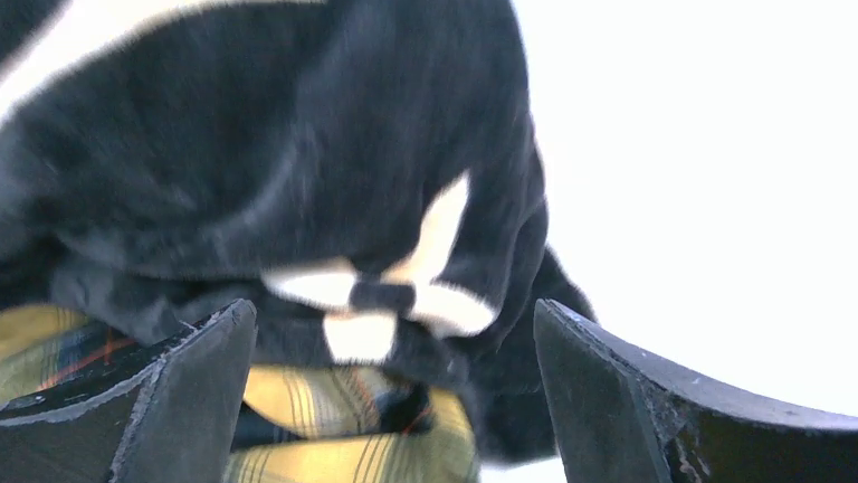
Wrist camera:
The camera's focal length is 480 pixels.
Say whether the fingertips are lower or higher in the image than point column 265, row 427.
higher

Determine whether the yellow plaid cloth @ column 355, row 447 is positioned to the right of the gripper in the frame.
no

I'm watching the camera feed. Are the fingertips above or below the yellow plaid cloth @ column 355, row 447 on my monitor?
above

